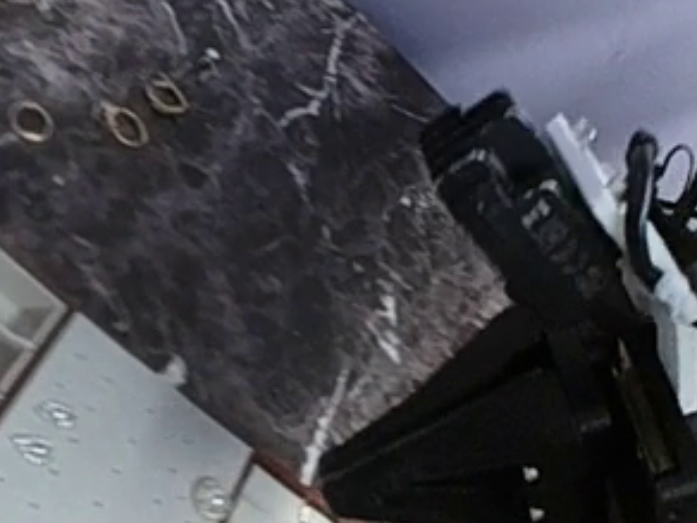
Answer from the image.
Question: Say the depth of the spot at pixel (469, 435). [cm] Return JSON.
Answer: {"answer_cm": 21.9}

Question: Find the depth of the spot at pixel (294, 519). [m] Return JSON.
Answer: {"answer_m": 0.316}

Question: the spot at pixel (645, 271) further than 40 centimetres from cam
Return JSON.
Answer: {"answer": false}

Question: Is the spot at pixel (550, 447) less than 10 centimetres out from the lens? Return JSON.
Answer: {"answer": false}

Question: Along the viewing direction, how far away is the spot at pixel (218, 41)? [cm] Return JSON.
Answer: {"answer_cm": 48.0}

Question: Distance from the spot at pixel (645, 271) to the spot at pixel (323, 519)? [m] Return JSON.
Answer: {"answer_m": 0.198}

